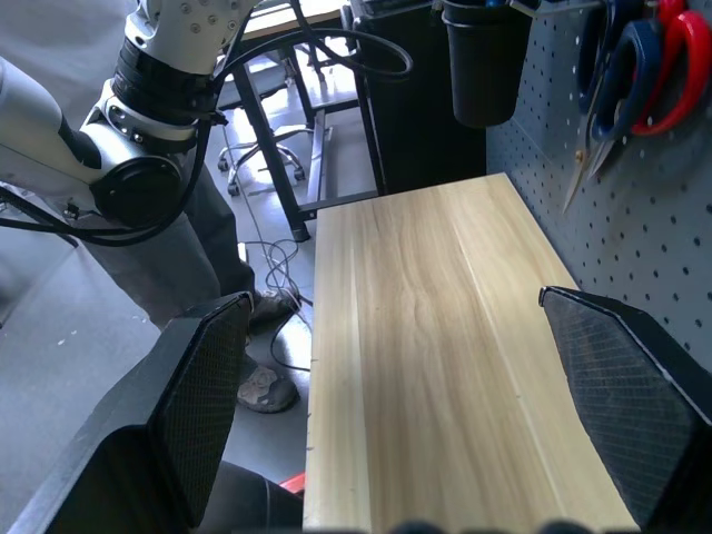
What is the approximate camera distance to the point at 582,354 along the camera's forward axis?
8.7 cm

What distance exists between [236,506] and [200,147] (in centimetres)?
31.7

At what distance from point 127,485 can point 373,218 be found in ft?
1.867

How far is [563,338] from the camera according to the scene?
0.316 feet

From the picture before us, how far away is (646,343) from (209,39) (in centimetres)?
27.8

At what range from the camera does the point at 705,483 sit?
0.061 meters

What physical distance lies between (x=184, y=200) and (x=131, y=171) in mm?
49

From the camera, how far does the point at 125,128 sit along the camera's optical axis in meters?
0.295

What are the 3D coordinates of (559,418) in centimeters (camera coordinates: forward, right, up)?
(34.6, 16.6, -12.2)

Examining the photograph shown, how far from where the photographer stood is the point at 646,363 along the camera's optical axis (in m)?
0.067

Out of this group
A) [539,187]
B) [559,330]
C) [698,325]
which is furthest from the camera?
[539,187]

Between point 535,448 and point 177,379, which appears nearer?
point 177,379

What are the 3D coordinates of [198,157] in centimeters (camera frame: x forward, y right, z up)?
(33.2, -11.6, 8.3)

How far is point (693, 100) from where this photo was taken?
228 millimetres

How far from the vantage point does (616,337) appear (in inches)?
2.95

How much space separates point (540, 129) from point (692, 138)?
23.6 cm

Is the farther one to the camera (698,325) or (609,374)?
(698,325)

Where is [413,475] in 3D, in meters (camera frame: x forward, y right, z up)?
(0.342, 0.049, -0.165)

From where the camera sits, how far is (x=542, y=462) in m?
0.325

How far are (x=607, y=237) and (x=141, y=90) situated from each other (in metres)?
0.367

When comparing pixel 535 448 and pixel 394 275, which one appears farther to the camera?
pixel 394 275

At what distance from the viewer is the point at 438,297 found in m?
0.475

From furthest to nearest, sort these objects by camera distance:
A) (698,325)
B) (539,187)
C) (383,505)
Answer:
1. (539,187)
2. (383,505)
3. (698,325)
